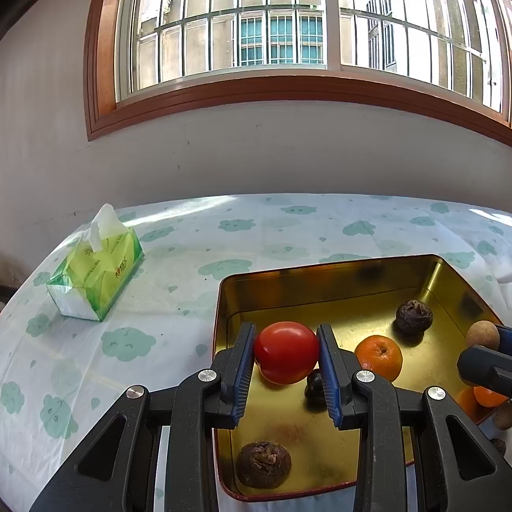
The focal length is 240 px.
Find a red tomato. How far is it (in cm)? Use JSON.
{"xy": [284, 347], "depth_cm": 10.0}
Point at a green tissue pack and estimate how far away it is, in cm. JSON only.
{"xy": [88, 281], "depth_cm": 20.4}
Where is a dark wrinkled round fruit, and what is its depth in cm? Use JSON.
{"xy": [263, 462], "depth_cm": 10.6}
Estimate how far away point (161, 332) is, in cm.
21.4
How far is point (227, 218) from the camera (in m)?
0.421
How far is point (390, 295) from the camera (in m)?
0.252
